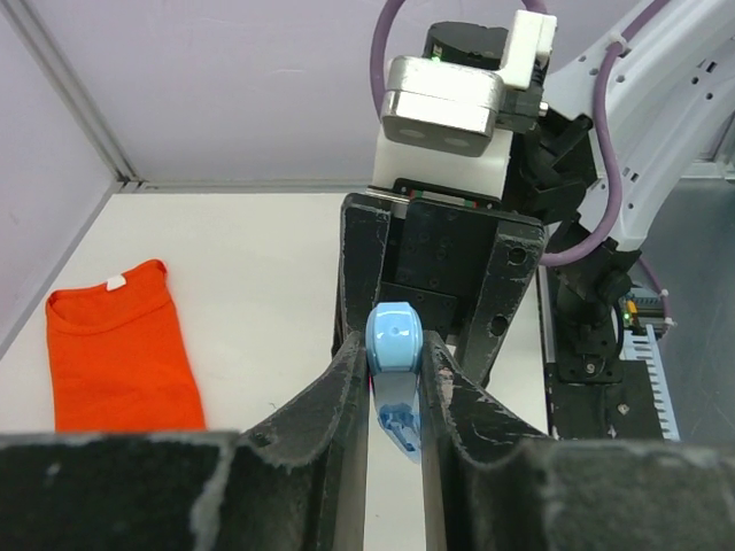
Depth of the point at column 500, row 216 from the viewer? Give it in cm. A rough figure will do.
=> 21
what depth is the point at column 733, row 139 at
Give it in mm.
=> 702
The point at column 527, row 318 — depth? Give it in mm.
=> 606
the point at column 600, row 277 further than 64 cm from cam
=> no
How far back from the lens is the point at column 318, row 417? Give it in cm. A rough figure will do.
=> 9
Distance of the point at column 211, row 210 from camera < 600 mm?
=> no
